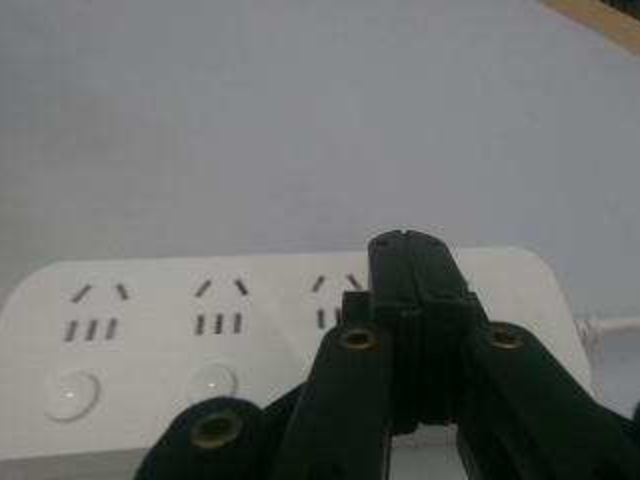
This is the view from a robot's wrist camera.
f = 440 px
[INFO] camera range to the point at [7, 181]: 0.233 m
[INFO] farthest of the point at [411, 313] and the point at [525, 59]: The point at [525, 59]
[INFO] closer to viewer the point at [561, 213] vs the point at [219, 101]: The point at [561, 213]
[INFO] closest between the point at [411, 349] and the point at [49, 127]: The point at [411, 349]
